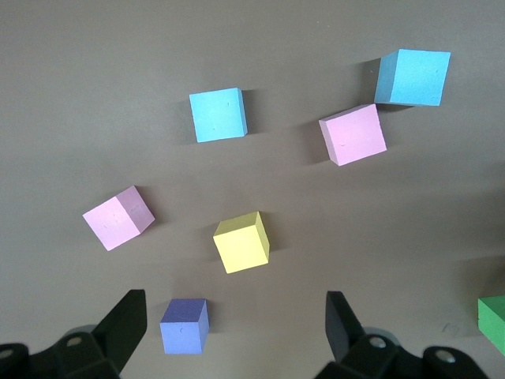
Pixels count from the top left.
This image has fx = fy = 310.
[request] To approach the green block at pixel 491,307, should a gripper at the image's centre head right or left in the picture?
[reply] right
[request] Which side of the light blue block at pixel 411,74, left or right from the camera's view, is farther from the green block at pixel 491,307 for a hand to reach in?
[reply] left
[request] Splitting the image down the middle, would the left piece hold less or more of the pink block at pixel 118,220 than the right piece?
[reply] more
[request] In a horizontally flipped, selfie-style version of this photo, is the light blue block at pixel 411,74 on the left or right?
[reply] left
